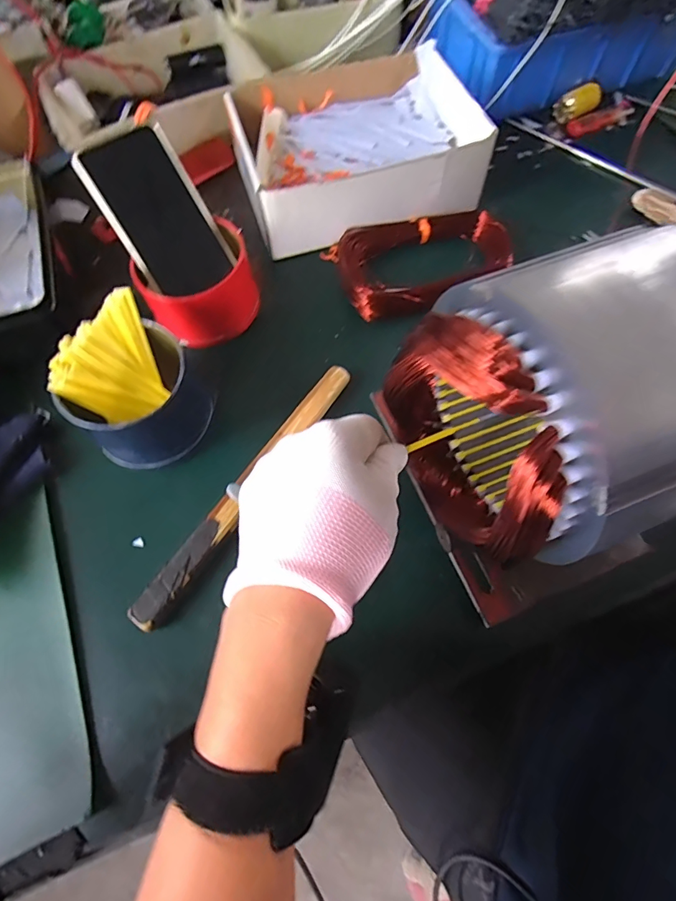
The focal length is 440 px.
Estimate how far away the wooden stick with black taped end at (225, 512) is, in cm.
35.8
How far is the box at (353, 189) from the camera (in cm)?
47.3
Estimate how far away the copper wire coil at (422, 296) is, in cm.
44.7
